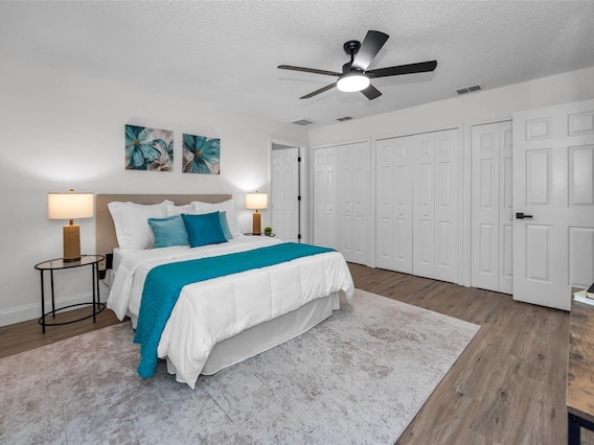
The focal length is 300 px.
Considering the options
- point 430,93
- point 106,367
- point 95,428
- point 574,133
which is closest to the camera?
point 95,428

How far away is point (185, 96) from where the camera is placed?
3982mm

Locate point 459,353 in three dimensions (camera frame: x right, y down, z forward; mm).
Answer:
(1266, 1020, 2271)

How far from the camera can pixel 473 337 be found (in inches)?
99.0

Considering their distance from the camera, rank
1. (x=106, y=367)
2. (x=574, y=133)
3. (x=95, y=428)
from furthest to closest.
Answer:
(x=574, y=133) > (x=106, y=367) > (x=95, y=428)

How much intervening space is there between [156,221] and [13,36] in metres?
1.88

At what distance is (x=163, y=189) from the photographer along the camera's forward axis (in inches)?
156

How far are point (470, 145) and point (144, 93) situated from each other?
418 centimetres

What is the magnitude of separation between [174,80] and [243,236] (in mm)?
2017

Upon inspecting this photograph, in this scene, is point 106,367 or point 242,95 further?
point 242,95

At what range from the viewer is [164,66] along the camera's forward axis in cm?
308

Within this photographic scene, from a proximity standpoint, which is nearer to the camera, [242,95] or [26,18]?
[26,18]

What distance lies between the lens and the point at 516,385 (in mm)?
1879

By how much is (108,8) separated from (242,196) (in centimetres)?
288

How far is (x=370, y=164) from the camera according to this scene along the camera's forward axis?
491 centimetres

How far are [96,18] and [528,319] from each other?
4561 millimetres

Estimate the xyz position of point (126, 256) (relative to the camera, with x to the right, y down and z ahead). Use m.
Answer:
(-1.64, 0.33, 2.95)

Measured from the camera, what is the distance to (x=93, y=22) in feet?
7.69

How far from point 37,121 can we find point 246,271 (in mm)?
2693

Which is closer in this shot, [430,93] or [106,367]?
[106,367]

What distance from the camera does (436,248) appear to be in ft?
13.9

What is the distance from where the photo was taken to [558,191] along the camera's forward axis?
119 inches

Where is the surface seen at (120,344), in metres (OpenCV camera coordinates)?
(-1.45, 1.01, 2.53)
